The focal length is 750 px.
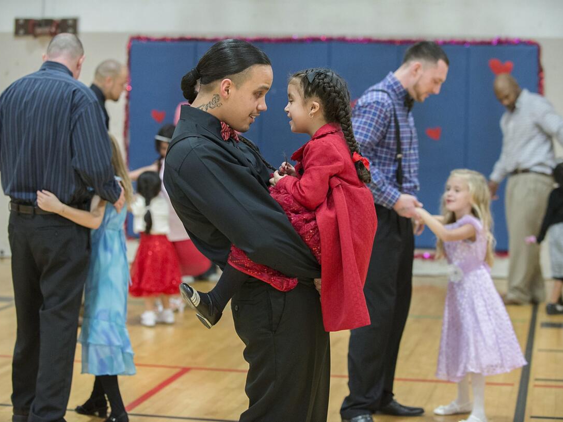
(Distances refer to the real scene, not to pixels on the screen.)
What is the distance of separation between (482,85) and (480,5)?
947mm

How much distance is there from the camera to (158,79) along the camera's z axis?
8888 mm

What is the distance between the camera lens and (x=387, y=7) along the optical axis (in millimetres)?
8689

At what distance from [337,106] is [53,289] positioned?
1606mm

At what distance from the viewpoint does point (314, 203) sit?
2.15 meters

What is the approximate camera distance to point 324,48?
28.4 ft

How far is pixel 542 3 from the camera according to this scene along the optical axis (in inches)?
334

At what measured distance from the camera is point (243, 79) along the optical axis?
7.14ft

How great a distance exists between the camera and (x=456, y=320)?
12.8 feet

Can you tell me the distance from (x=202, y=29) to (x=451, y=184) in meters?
5.65

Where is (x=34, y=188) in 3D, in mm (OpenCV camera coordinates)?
(-1068, -97, 3240)

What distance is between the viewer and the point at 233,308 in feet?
7.36

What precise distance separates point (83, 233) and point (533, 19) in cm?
672

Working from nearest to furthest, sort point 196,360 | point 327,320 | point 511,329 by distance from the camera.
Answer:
point 327,320
point 511,329
point 196,360

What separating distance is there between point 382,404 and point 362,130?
1.41 m

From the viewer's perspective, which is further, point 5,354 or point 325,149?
point 5,354

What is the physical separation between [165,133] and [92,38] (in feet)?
11.7

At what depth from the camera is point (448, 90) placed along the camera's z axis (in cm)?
844

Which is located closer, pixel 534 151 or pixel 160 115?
pixel 534 151

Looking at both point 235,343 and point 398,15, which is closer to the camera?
point 235,343

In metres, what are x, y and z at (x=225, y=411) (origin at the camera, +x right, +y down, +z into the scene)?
(-0.29, 1.03, 3.86)

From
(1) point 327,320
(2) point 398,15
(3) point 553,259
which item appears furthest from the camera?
(2) point 398,15

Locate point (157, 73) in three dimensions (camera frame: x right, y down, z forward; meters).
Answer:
(-1.47, -1.63, 8.90)
